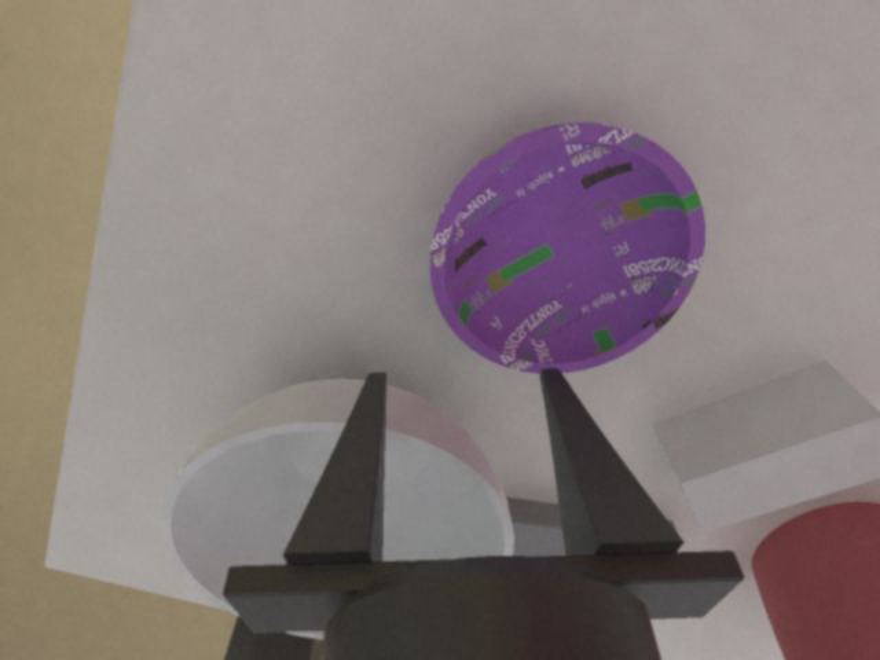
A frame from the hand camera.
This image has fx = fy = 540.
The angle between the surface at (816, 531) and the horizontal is 80 deg.
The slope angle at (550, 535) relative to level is 1 deg.
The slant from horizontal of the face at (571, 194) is 0 deg.
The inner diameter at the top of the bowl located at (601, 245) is 8 cm.
